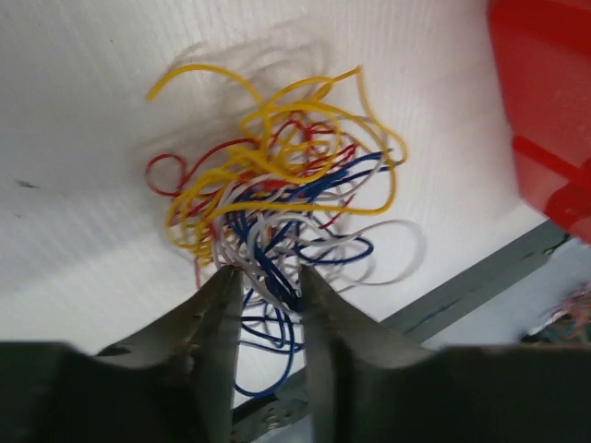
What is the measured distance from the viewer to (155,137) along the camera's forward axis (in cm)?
14.6

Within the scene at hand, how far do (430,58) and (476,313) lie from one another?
0.436 meters

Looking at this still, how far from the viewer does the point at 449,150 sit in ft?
0.834

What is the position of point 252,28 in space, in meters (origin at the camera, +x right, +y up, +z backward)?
(-0.015, 0.068, -0.140)

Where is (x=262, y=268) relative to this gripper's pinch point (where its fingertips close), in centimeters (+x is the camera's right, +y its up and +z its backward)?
(-0.3, 0.2, -0.5)

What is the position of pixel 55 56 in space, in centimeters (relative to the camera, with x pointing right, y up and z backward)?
(-7.1, 4.9, -11.4)

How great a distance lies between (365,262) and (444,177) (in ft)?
0.259

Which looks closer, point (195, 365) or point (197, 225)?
point (195, 365)

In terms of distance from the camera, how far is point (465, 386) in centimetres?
3.2

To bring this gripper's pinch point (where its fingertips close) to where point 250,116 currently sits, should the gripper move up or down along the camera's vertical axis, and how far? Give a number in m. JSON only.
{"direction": "up", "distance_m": 0.062}

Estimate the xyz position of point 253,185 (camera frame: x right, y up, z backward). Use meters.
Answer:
(-0.017, 0.014, -0.155)

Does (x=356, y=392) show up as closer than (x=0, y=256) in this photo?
Yes

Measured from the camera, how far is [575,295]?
2.779 ft

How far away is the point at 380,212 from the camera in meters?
0.251

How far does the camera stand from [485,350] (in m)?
0.034

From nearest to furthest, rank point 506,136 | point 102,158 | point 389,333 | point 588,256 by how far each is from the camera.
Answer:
point 389,333 → point 102,158 → point 506,136 → point 588,256

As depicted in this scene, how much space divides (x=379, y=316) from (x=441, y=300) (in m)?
0.100

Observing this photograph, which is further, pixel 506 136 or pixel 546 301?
pixel 546 301

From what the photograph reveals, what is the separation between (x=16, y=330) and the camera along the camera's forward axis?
16.8 cm

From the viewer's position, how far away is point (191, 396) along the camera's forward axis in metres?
0.060

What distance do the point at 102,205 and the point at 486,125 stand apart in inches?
8.96

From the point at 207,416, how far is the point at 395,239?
0.776 feet

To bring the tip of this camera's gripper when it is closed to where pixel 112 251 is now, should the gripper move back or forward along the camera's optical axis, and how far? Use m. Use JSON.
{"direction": "forward", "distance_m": 0.020}

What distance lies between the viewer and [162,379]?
0.149 feet

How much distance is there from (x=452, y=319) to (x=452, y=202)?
251mm

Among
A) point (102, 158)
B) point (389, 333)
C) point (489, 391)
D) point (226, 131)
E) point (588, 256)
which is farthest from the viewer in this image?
point (588, 256)

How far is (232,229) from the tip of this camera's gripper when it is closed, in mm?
25
